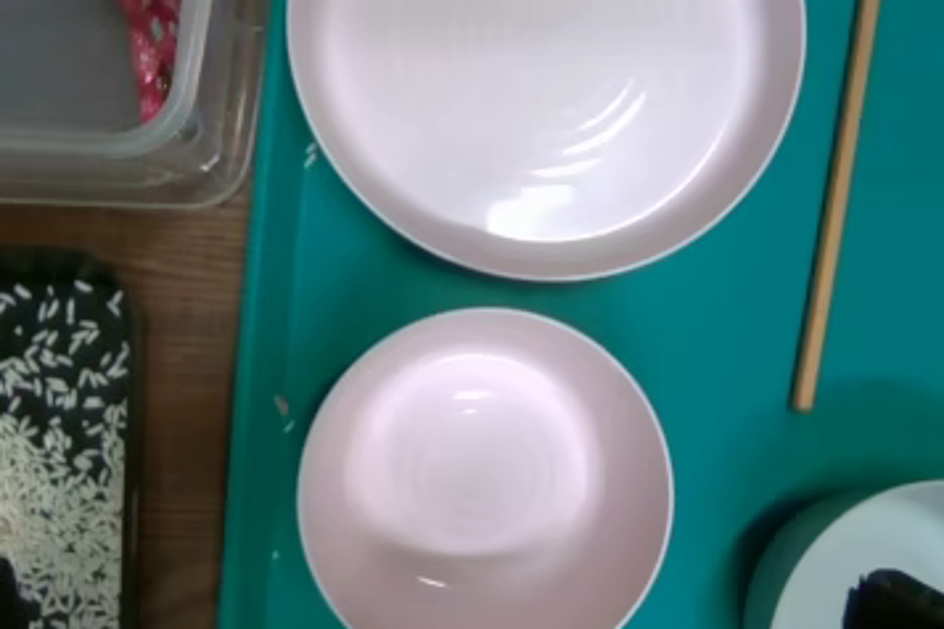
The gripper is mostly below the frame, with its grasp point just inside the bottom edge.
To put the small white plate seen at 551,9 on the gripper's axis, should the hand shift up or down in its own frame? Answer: up
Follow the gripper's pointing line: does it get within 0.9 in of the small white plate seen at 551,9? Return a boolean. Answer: false
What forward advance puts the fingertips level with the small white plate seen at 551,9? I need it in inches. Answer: around 10.5 in
